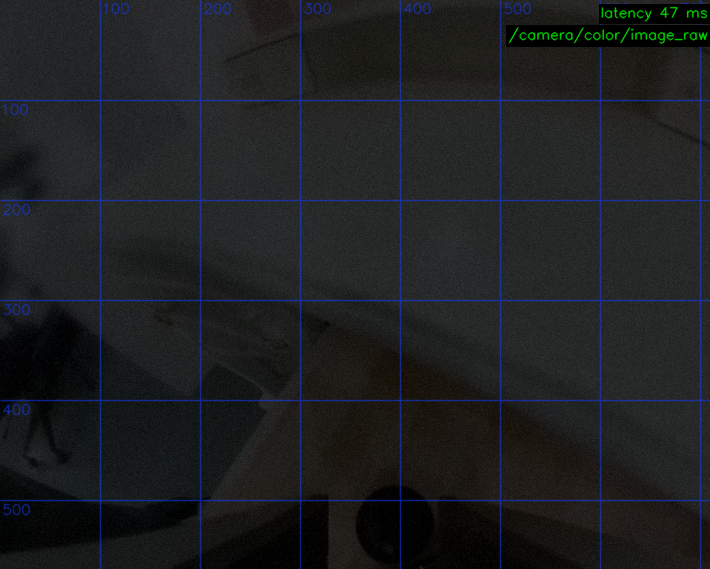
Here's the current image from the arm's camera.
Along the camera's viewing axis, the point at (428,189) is 5.6 in out.
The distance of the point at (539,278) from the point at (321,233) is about 3.7 in.
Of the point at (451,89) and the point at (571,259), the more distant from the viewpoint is the point at (451,89).
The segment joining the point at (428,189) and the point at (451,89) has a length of 7.4 in.
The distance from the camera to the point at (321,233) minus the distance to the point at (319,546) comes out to 2.4 in.
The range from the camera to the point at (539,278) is 3.6 in.
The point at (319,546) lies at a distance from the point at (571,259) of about 5.5 in.
